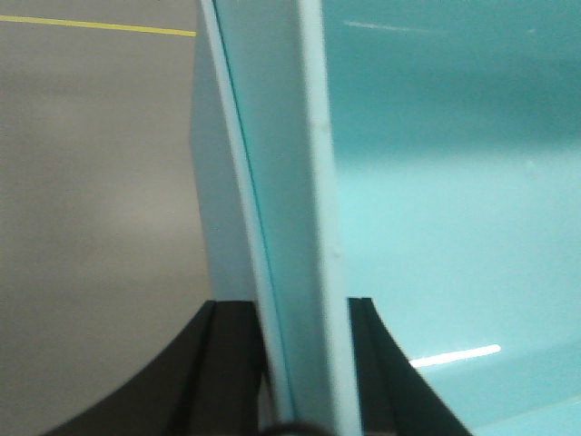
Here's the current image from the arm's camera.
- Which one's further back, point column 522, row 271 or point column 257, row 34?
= point column 522, row 271
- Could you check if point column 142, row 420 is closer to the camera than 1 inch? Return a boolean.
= false
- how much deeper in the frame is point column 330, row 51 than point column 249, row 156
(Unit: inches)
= 4.4
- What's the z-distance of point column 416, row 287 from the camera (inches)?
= 8.3
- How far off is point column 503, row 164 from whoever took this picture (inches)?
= 9.1
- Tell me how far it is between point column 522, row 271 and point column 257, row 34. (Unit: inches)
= 7.6
